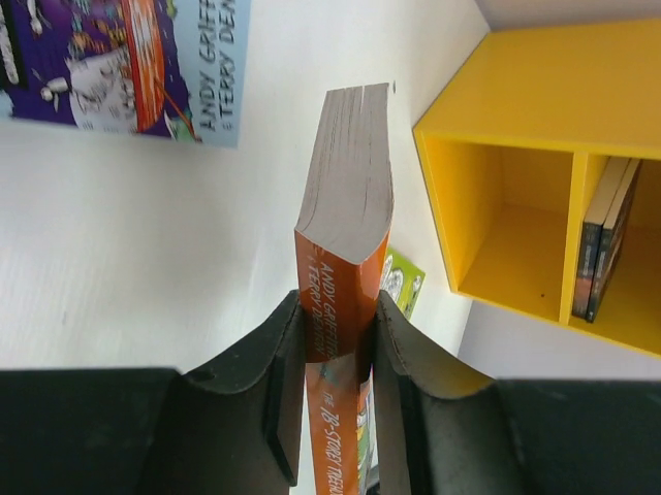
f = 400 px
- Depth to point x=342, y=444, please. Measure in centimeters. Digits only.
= 15.8
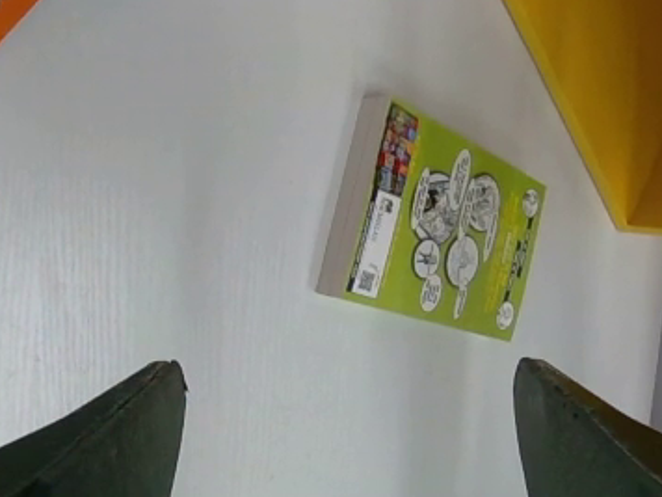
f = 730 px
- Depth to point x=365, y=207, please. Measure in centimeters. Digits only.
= 45.4
